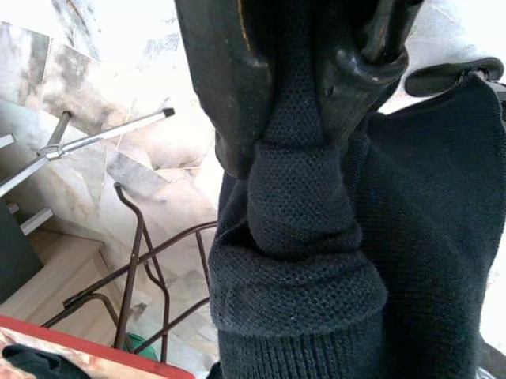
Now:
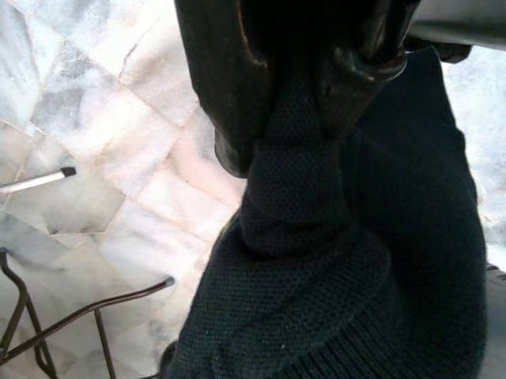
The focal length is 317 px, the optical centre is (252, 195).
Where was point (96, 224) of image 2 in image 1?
[192, 159]
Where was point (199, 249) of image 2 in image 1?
hidden
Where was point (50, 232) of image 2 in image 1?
[154, 168]
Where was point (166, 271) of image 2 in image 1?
hidden
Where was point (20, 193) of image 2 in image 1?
[129, 134]
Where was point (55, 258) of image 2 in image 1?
[158, 191]
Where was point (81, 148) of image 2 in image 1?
[178, 89]
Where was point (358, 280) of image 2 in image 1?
on the gripper
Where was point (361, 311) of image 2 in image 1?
on the gripper
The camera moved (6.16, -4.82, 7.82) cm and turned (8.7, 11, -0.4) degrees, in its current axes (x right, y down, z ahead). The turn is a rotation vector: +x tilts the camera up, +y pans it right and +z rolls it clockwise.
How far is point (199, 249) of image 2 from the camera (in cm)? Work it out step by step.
In image 1: hidden, so can't triangulate
Depth by eye ≈ 94.0 cm
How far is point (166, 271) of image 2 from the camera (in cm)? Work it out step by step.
In image 1: hidden, so can't triangulate
Depth by eye ≈ 98.2 cm
